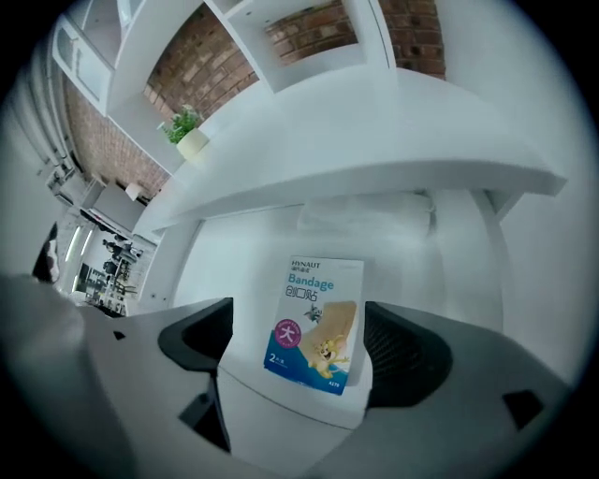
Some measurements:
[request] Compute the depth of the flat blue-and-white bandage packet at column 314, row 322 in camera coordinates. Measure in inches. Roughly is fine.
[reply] 5
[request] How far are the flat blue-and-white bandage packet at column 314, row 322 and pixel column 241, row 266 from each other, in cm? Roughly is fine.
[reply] 16
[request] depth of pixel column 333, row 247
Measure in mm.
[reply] 171
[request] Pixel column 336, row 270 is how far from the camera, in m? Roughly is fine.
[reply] 0.15
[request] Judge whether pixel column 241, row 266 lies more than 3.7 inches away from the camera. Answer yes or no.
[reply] Yes
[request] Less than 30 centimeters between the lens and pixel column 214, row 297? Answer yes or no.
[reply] Yes
